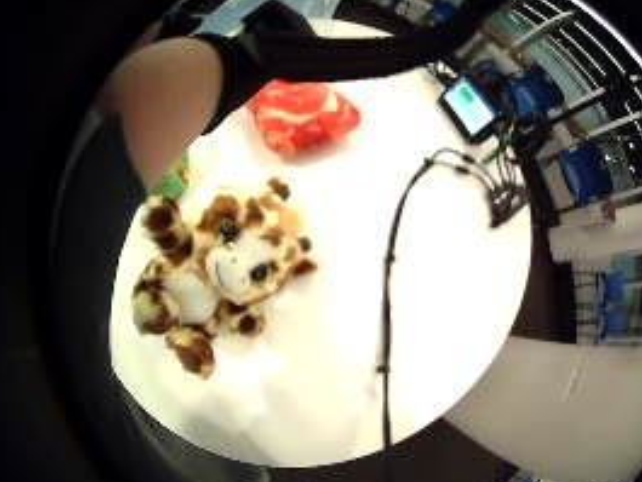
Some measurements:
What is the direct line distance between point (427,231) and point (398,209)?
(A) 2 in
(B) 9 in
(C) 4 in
A
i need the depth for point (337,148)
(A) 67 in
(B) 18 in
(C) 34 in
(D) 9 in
D
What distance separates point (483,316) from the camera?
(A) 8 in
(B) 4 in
A
